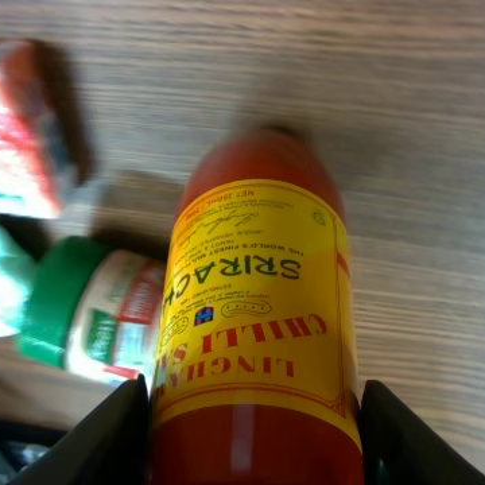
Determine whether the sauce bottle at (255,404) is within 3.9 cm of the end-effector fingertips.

yes

